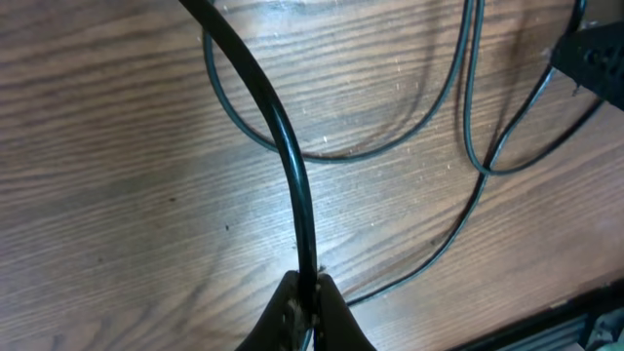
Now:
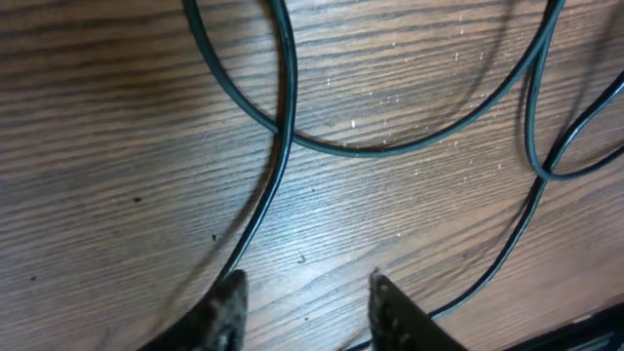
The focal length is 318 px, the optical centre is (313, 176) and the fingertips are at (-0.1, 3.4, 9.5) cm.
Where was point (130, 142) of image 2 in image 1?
[167, 159]
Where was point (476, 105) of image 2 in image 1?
[418, 121]
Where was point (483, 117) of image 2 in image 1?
[427, 129]
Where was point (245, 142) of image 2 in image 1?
[246, 156]
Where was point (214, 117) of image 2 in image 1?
[224, 139]
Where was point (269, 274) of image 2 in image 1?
[270, 257]
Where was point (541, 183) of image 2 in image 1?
[483, 178]
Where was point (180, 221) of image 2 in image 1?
[202, 215]
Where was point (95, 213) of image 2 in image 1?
[144, 210]
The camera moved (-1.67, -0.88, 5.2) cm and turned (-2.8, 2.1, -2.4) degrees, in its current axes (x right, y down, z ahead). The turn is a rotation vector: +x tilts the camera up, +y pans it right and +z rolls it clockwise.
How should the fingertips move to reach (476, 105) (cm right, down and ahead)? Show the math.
Same point in image 1: (418, 121)
Lens distortion: small
Without the rotation = (418, 121) rotated by (2.8, -2.1, 2.4) degrees = (409, 110)
Disparity in x = 409 − 476 = -67 px
Pixels from centre = 409 − 313 = 96 px
Depth = (focal length × move right − pixels from centre × move ahead) ÷ disparity = (318 × (-1.67) − 96 × 5.2) ÷ (-67) = (-531.06 − 499.2) ÷ (-67) = -1030.26 ÷ (-67) = 15.4 cm
Right of the camera = (x − centre x) × depth ÷ focal length = (476 − 313) × 15.4 ÷ 318 = 7.9 cm
Down from the camera = (y − centre y) × depth ÷ focal length = (105 − 176) × 15.4 ÷ 318 = -3.4 cm
Offset = (right, down, depth) − fingertips = (7.9, -3.4, 15.4) − (-0.1, 3.4, 9.5) = (8.0, -6.8, 5.9) cm
Would closing now pinch that exact spot? no
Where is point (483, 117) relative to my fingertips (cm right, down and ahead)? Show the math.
Same point in image 1: (427, 129)
Lens distortion: small
Without the rotation = (427, 129) rotated by (2.8, -2.1, 2.4) degrees = (417, 118)
Disparity in x = 417 − 483 = -66 px
Pixels from centre = 417 − 313 = 104 px
Depth = (focal length × move right − pixels from centre × move ahead) ÷ disparity = (318 × (-1.67) − 104 × 5.2) ÷ (-66) = (-531.06 − 540.8) ÷ (-66) = -1071.86 ÷ (-66) = 16.2 cm
Right of the camera = (x − centre x) × depth ÷ focal length = (483 − 313) × 16.2 ÷ 318 = 8.7 cm
Down from the camera = (y − centre y) × depth ÷ focal length = (117 − 176) × 16.2 ÷ 318 = -3.0 cm
Offset = (right, down, depth) − fingertips = (8.7, -3.0, 16.2) − (-0.1, 3.4, 9.5) = (8.8, -6.4, 6.7) cm
Would closing now pinch that exact spot? no
